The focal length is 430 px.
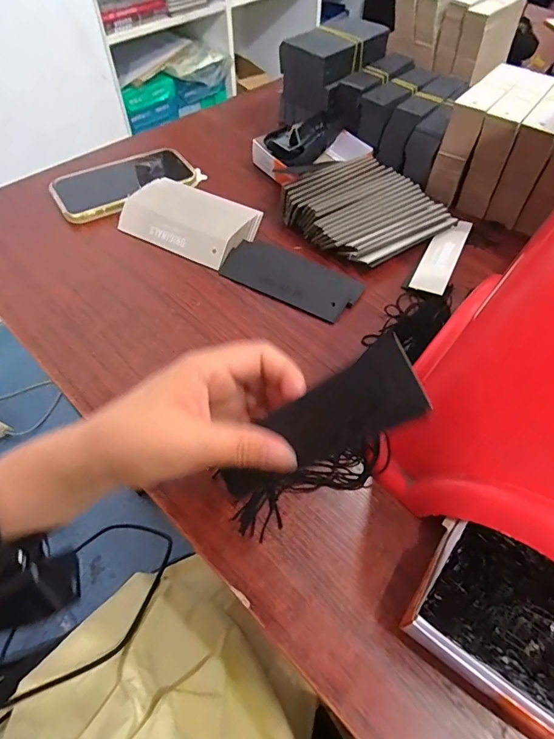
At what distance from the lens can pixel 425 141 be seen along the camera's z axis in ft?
1.54

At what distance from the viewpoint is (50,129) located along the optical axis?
1613 millimetres

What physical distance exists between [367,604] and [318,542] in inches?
1.79

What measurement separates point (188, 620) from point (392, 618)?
24.2 centimetres

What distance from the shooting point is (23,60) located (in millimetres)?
1326

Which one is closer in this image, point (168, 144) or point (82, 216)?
point (82, 216)

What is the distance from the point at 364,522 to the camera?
28.9 centimetres

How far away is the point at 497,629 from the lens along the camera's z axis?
24.7 centimetres

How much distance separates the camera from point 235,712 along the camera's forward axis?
1.259 feet

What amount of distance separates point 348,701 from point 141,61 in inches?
62.96

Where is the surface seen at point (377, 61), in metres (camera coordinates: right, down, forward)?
(0.127, -0.391, 0.549)

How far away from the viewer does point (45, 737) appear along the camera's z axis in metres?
0.33

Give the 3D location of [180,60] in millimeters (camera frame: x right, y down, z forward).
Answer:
(-298, -951, 1333)

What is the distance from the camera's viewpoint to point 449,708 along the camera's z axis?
230mm

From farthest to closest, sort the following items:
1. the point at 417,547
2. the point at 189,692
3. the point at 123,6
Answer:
1. the point at 123,6
2. the point at 189,692
3. the point at 417,547

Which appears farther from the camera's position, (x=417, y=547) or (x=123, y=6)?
(x=123, y=6)

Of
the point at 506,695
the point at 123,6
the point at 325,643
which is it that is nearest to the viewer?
the point at 506,695

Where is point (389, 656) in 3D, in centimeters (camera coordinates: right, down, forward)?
(6.4, 16.3, 24.5)

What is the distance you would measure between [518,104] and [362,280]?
0.22m

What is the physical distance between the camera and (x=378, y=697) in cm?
23.5

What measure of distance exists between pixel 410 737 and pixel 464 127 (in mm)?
495

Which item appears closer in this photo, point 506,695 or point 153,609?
point 506,695

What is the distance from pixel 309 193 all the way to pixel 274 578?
1.170ft
